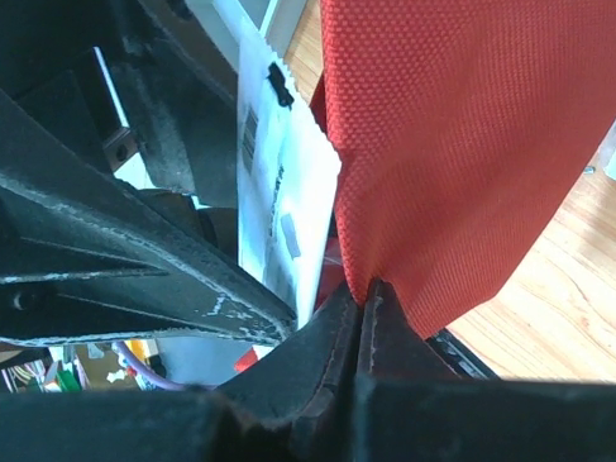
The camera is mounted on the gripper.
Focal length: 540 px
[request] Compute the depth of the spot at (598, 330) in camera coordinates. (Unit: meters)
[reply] 0.285 meters
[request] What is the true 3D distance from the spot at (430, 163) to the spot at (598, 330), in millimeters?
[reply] 228 millimeters
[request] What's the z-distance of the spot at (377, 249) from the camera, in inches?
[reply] 4.9 inches
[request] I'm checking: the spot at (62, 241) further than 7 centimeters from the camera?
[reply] yes
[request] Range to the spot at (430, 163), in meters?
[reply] 0.116 meters
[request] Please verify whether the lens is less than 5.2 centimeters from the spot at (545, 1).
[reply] no
